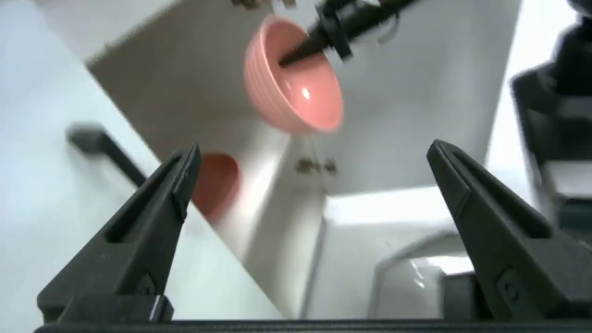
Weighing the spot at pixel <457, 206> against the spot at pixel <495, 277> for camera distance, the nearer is the spot at pixel <495, 277>.
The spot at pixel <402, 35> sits 506 mm from the camera.
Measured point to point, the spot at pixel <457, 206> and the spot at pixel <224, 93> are 597 mm apart.
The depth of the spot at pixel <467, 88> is 556 mm.
